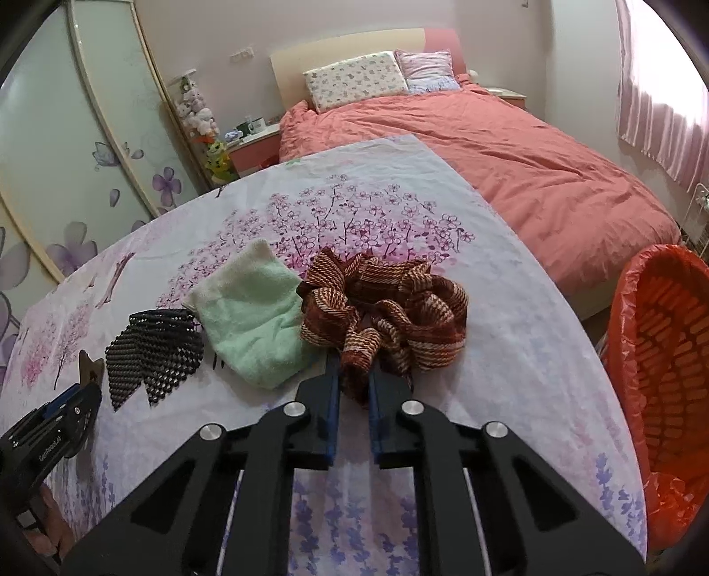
**Question:** Not the pixel distance, the real one: how far is the brown striped cloth near column 390, row 305 from the surface at column 375, row 161?
**Answer:** 8.7 in

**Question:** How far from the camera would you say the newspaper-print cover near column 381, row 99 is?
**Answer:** newspaper-print cover not found

